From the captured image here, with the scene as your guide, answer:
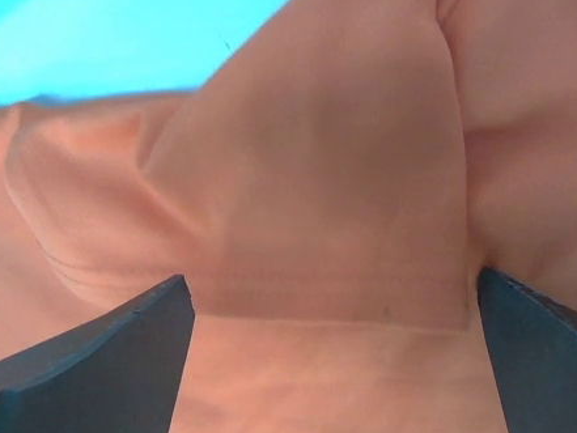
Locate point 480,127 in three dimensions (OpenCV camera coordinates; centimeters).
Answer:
(5.0, -2.3, 12.9)

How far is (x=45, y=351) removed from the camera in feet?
0.31

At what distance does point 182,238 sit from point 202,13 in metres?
0.07

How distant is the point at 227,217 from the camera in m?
0.16

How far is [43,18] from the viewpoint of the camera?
18.5cm

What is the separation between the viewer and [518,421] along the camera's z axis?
0.368ft

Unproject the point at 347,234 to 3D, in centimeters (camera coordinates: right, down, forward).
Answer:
(1.7, 0.5, 14.8)

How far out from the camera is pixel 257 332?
0.19m

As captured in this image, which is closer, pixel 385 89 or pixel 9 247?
pixel 385 89

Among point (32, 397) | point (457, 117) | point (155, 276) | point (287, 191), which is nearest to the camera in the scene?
point (32, 397)

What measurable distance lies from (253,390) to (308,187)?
0.10 m

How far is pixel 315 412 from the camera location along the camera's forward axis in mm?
191

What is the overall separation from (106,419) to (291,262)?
0.07 m

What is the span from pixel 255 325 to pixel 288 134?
78 millimetres

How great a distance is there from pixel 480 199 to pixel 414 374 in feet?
0.22

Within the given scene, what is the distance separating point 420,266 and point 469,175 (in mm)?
29

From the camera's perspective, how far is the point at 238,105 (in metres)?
0.15

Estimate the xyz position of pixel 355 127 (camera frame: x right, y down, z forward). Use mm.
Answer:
(18, -24, 137)

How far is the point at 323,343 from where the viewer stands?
0.18m

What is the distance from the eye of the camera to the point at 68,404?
84 millimetres

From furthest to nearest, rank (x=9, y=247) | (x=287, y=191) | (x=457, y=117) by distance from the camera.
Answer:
(x=9, y=247) > (x=287, y=191) > (x=457, y=117)

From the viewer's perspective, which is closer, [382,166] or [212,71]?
[382,166]

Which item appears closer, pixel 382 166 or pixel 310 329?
pixel 382 166
